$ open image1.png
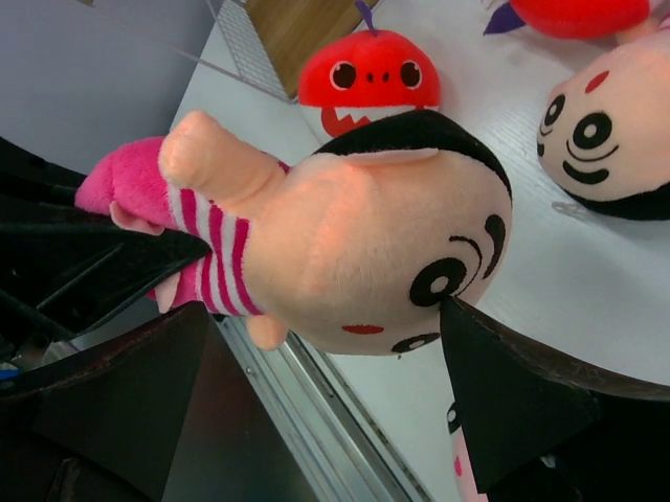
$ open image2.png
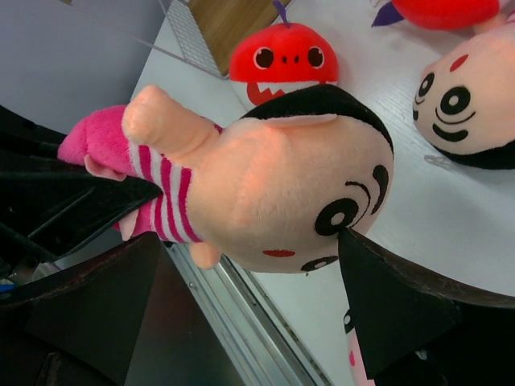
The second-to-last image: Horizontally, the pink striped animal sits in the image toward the left.
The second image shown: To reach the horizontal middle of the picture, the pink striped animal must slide right.
